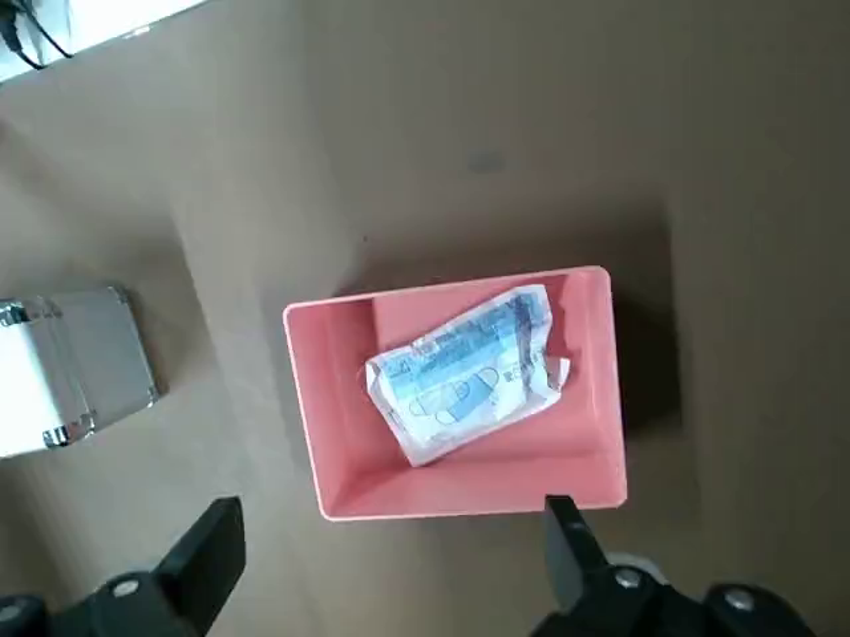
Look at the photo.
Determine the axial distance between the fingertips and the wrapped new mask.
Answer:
Approximately 42.3 cm.
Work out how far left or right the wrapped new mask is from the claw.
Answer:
5.2 cm to the right.
